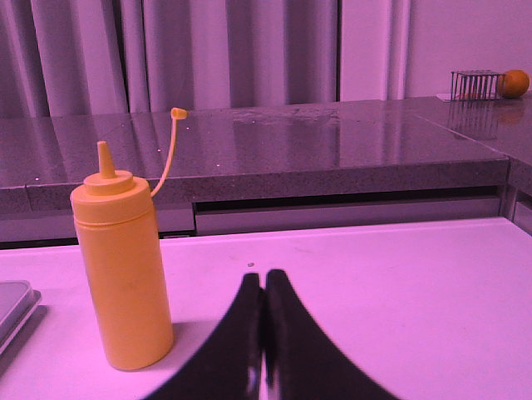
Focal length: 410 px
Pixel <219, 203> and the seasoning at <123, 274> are 29.2cm apart.
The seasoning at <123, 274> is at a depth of 33.2cm.
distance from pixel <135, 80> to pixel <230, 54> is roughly 27.2cm
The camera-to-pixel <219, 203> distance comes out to 61.6cm.
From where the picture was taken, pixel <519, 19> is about 109.4cm away.
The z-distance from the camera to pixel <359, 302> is 44.2cm.
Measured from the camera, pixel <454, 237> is 56.6cm away.
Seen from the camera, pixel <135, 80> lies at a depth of 113.2cm.
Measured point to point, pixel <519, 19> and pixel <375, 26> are 38.2cm apart.
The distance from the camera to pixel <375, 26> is 108.8cm.
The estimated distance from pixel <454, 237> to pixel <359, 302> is 20.8cm.
